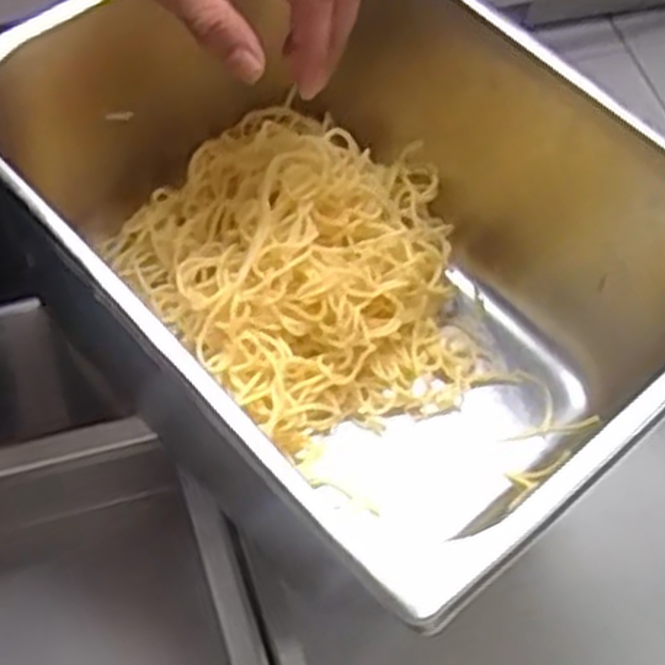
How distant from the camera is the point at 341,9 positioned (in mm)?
478

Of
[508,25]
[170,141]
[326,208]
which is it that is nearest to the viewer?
[508,25]

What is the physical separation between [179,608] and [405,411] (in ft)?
0.56

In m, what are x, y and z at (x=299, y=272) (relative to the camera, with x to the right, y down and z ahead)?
(-0.018, -0.031, 0.526)

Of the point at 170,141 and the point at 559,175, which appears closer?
the point at 559,175

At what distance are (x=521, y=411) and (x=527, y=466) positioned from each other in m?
0.03

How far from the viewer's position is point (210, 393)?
37.9cm

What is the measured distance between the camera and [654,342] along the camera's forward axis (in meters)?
0.53

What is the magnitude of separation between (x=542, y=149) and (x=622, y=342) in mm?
111

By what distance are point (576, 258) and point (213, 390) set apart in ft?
0.83

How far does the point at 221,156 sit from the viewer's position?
0.58 meters

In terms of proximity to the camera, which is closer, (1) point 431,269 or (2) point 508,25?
(2) point 508,25

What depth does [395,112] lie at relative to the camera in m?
0.61

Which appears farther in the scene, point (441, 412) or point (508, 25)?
point (441, 412)

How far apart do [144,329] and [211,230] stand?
180 mm

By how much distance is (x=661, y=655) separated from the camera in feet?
1.94

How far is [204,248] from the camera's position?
54.6 centimetres

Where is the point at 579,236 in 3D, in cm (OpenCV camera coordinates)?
(12.8, -5.0, 54.5)

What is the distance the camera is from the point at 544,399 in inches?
22.55

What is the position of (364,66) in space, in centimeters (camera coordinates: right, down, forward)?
(1.8, -15.9, 61.4)

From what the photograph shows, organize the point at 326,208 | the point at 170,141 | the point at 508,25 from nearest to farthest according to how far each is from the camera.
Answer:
the point at 508,25 → the point at 326,208 → the point at 170,141

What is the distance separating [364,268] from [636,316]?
0.14 m

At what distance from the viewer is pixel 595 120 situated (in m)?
0.50
